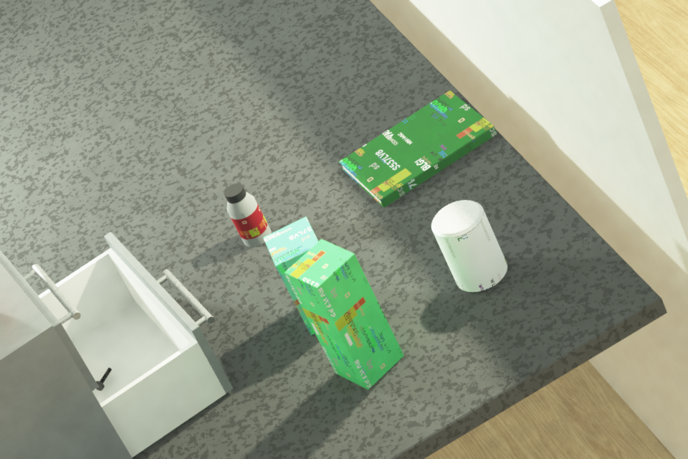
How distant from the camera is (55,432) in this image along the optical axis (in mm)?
3224

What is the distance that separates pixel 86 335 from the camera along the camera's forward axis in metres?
3.555

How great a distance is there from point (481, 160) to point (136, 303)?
54.6 cm

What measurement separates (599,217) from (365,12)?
627mm

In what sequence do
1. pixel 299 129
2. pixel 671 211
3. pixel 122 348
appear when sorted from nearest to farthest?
pixel 671 211 < pixel 122 348 < pixel 299 129

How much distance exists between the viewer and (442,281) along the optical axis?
3.360m

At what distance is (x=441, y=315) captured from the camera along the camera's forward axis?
10.850 ft

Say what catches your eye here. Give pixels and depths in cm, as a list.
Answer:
- can (469, 246): 325.9 cm
- box (344, 313): 317.9 cm

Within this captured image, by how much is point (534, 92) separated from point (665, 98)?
51.34 inches

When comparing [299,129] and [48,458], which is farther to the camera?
[299,129]

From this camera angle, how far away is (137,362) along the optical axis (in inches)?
136.26

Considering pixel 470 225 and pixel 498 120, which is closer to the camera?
pixel 470 225

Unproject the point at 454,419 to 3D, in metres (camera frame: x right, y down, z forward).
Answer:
(0.142, 0.244, 3.141)

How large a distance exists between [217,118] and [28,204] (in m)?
0.332

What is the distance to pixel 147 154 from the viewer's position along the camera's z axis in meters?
3.871

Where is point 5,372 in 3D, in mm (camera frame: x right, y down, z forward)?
(-437, 185, 3148)

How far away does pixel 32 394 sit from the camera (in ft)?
10.441

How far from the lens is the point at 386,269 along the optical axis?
3.426m
